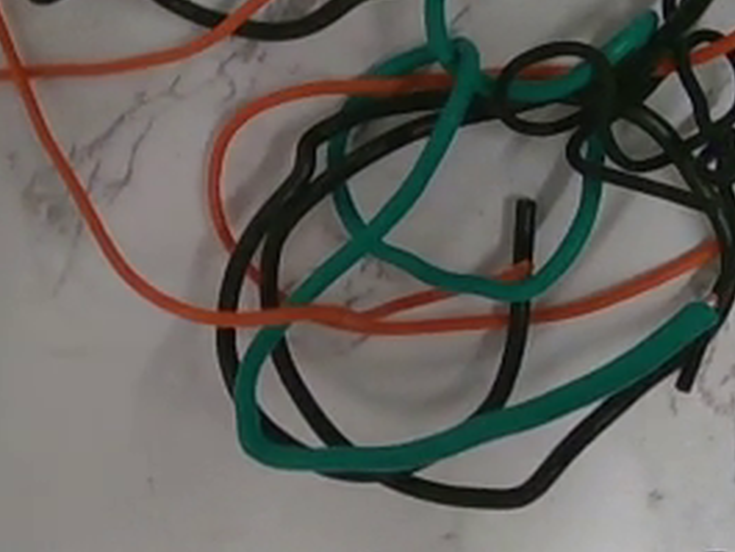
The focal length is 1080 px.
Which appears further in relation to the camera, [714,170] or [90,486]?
[90,486]

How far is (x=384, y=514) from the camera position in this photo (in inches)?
6.50

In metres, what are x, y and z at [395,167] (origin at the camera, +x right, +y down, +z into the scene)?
(0.004, -0.016, 0.156)

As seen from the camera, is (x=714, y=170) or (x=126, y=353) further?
(x=126, y=353)

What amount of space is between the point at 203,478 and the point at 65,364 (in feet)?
0.094

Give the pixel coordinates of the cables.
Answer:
(589, 95)

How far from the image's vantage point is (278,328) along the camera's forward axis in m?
0.159

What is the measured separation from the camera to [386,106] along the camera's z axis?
0.152 m

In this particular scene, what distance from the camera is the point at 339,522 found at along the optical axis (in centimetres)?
16.6

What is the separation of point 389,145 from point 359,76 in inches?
0.49

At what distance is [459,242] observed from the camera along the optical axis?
15.7 centimetres

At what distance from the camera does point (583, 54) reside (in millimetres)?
140

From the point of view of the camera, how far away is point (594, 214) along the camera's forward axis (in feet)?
0.491

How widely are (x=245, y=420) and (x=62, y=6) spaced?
0.068 metres

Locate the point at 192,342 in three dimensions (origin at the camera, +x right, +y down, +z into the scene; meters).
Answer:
(-0.027, 0.010, 0.166)

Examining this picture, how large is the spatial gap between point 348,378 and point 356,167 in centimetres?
3.3

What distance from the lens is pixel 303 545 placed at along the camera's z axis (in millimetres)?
168
